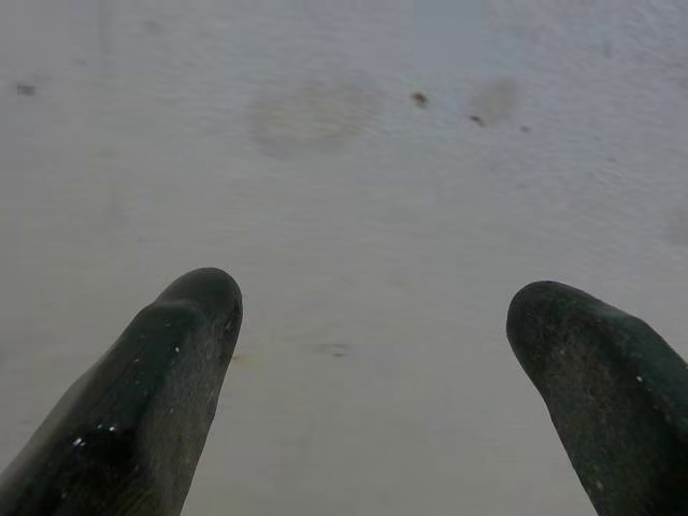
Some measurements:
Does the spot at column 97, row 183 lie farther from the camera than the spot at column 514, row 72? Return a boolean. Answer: True
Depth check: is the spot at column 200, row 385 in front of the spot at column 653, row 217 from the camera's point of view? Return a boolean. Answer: True
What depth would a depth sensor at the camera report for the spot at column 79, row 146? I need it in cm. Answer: 27.6 cm
